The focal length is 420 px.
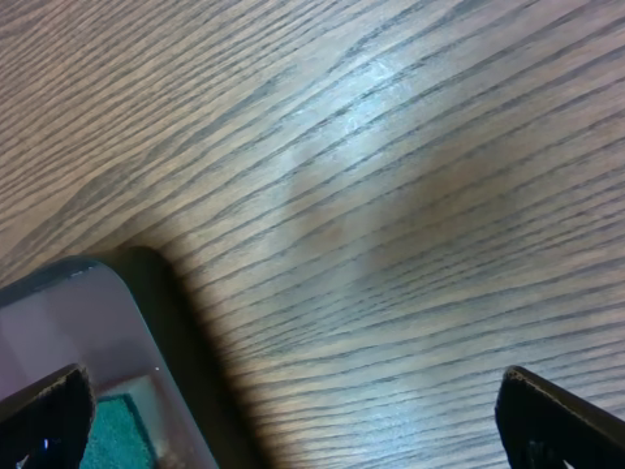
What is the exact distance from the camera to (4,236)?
0.765 feet

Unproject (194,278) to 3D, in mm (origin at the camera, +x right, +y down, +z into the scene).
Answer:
(-61, 22, 215)

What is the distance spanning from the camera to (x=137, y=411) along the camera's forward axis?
0.239 m

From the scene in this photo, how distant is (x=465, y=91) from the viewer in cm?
17.1

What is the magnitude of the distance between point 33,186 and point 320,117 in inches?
6.38

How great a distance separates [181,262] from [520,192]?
0.160m

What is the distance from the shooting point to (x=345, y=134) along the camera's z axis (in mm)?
183

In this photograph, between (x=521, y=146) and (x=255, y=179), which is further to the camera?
(x=255, y=179)

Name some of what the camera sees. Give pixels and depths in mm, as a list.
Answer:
- green sponge (121, 430): 242 mm

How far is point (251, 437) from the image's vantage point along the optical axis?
0.757 ft

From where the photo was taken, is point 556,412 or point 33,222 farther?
point 33,222

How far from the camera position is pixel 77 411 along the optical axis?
0.088m

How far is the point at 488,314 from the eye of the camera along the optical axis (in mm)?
190

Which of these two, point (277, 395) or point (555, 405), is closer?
point (555, 405)

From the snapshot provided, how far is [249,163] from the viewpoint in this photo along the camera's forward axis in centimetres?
19.5

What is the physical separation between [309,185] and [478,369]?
11.4 centimetres

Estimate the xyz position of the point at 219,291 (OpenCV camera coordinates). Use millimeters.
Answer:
(-48, 29, 214)
